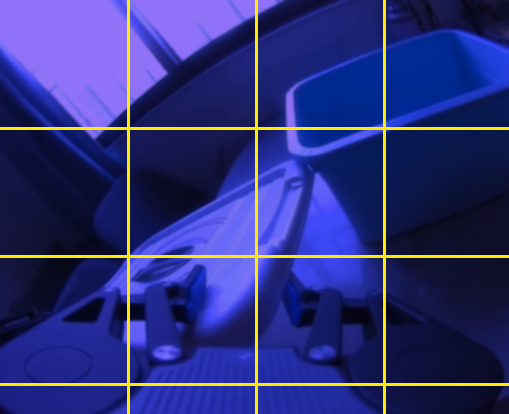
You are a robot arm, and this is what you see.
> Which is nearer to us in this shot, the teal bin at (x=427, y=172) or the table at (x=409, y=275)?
teal bin
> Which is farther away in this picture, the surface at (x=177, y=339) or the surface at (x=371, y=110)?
surface at (x=371, y=110)
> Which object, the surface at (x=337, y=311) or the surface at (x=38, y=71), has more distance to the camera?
surface at (x=38, y=71)
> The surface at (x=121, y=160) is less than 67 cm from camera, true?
No.
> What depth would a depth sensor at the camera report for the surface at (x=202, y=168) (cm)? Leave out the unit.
100.8
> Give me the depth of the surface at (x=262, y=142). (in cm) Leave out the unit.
72.7
